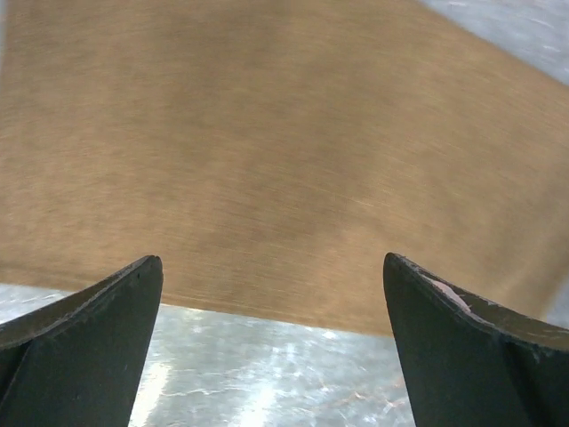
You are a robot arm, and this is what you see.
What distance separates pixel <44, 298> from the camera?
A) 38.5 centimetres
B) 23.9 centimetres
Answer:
B
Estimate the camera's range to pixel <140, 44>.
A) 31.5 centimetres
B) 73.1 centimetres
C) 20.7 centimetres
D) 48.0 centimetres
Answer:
C
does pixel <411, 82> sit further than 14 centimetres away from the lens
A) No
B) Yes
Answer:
B
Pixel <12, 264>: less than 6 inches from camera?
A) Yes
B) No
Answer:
B
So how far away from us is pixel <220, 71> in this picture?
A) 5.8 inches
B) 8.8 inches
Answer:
B
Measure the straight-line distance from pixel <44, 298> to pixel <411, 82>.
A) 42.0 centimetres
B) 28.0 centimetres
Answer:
B
